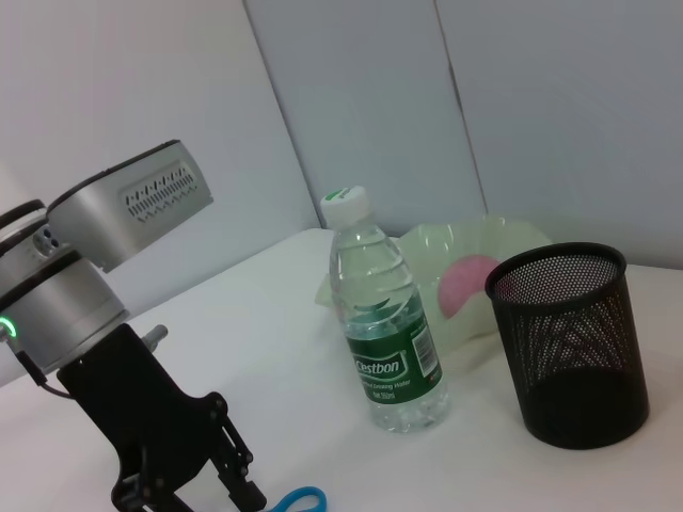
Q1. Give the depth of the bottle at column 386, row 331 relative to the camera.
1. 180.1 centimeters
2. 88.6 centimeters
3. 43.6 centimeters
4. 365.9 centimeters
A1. 3

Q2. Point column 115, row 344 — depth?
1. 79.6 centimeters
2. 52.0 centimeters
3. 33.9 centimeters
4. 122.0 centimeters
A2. 3

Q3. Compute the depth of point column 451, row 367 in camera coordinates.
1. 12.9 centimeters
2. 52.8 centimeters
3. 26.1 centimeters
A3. 2

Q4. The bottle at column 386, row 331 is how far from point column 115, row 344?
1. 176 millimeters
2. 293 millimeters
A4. 1

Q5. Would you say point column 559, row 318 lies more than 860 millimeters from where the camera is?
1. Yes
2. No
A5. 2

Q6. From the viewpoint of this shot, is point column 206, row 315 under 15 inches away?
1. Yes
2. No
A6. 2

